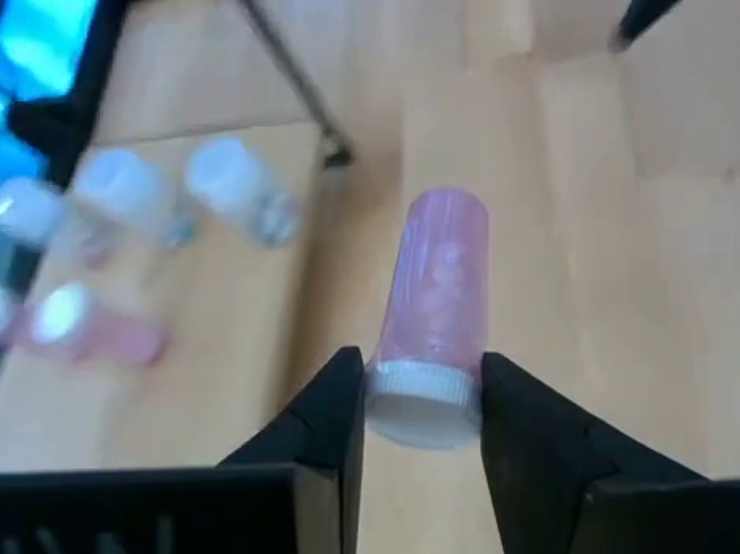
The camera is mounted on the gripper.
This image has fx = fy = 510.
please estimate depth for the pink bottle
I need it in centimetres. Return JSON.
=> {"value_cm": 10.8}
Judging by the image, how wide do you think the pink bottle is? I need it in centimetres. Return JSON.
=> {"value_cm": 2.2}
